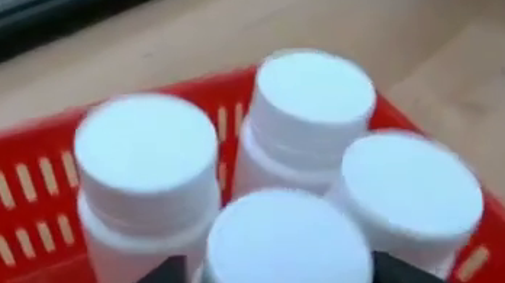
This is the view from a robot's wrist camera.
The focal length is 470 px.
To line the bottle seen at (405,189) up vertically with the white cap seen at (147,135) in the picture, must the bottle seen at (405,189) slide to the left?

yes

If the bottle seen at (405,189) and the white cap seen at (147,135) were both pushed rightward across the camera's view, which of the white cap seen at (147,135) or the bottle seen at (405,189) would be in the lead?

the bottle

